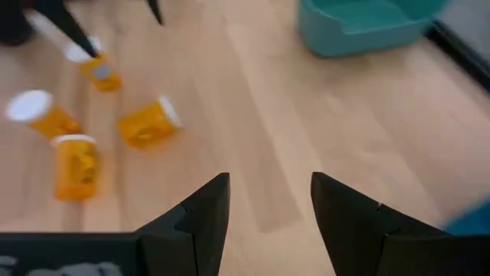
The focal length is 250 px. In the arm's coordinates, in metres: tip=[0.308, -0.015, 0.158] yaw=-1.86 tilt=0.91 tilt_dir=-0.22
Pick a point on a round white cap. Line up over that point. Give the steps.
Round white cap: pixel (29, 104)
Going straight down, the gripper lands at: (271, 242)
Error right in the picture ≈ -0.272 m
Error up in the picture ≈ 0.139 m
Picture right, in the arm's axes = (cos(yaw), sin(yaw)) = (cos(-1.86), sin(-1.86)) = (-0.285, -0.958)
Picture up, in the arm's axes = (-sin(yaw), cos(yaw)) = (0.958, -0.285)
Move = error right * picture right + error up * picture up = -0.272 * (-0.285, -0.958) + 0.139 * (0.958, -0.285) = (0.211, 0.221) m
New position = tip + move = (0.308, -0.015) + (0.211, 0.221) = (0.519, 0.206) m
Length of the move = sqrt(0.211^2 + 0.221^2) = 0.306 m
Lined up before moving (within 0.02 m)? 0.306 >= 0.02, so no
